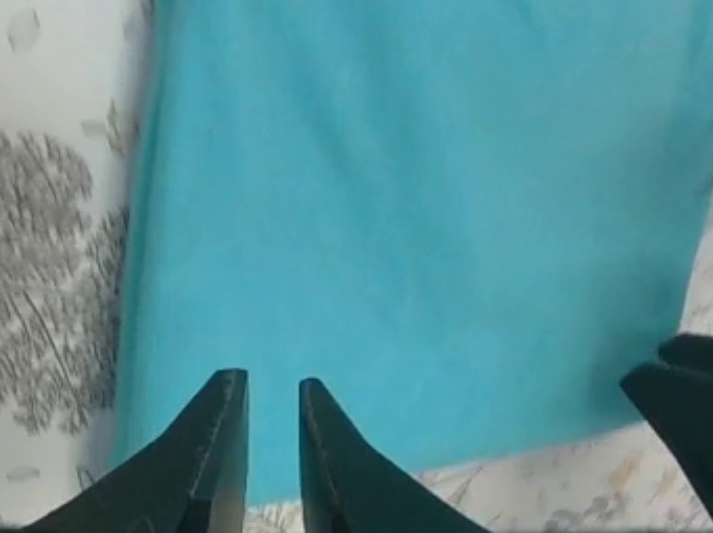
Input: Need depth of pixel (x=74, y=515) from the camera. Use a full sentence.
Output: From the lens, pixel (x=74, y=515) is about 7.9 cm away.
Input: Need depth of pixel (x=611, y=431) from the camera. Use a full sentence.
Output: From the lens, pixel (x=611, y=431) is about 34.3 cm away.
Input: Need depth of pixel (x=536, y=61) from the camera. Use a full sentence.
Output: From the lens, pixel (x=536, y=61) is about 23.7 cm away.
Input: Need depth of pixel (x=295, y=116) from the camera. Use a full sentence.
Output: From the lens, pixel (x=295, y=116) is about 19.7 cm away.
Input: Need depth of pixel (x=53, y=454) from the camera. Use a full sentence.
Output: From the lens, pixel (x=53, y=454) is about 19.1 cm away.
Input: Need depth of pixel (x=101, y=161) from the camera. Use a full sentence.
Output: From the lens, pixel (x=101, y=161) is about 17.4 cm away.
